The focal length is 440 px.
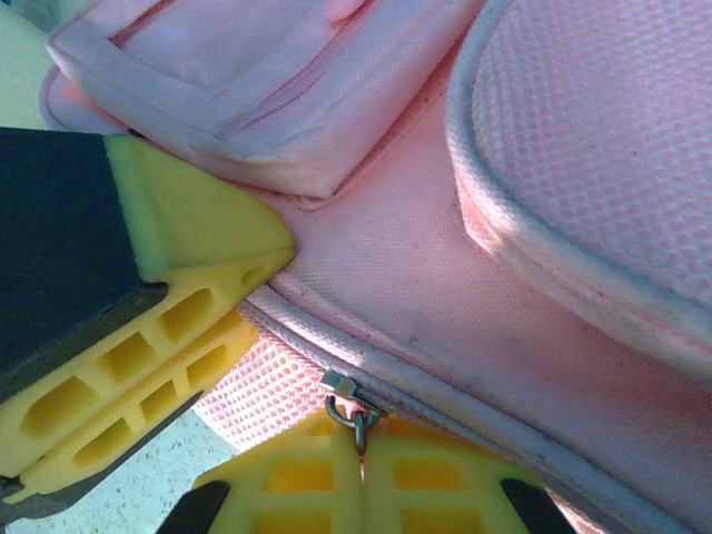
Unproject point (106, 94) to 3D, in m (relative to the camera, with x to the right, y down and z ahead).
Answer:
(-0.068, -0.048, 0.117)

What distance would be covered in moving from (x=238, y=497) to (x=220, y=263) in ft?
0.119

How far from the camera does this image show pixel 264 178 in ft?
0.326

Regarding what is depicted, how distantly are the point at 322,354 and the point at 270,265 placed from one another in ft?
0.070

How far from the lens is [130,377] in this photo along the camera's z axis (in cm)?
7.5

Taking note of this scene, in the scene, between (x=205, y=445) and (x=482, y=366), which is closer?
(x=482, y=366)

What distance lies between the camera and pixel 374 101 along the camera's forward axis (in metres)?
0.097

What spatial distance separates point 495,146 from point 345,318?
0.143 feet

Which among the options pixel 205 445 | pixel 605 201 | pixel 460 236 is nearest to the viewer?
pixel 605 201

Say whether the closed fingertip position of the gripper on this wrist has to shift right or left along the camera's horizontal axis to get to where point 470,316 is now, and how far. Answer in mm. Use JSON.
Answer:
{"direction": "right", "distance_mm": 21}

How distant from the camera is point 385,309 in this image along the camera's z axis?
0.089 m

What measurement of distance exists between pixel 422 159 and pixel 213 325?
0.059m

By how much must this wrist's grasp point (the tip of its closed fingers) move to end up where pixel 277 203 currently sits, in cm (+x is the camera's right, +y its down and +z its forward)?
(-2.1, -5.1, 1.3)

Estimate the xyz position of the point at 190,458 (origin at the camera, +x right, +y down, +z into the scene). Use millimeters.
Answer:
(-92, 104, 239)

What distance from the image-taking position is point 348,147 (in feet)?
0.321

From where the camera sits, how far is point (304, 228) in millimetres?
101

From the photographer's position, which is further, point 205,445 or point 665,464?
point 205,445

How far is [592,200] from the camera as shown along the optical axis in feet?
0.233

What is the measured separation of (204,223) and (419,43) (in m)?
0.063

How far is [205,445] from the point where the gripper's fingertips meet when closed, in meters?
0.178

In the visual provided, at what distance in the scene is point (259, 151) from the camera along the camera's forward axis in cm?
9.5

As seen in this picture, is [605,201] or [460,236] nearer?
[605,201]

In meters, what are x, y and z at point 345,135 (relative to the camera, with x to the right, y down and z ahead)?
(-0.003, -0.030, 0.096)

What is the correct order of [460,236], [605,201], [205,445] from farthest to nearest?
[205,445] → [460,236] → [605,201]

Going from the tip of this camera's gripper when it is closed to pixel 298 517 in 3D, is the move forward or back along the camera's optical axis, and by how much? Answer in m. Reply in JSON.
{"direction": "back", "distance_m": 0.035}

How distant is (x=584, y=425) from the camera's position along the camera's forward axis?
0.248 feet

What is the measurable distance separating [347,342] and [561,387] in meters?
0.041
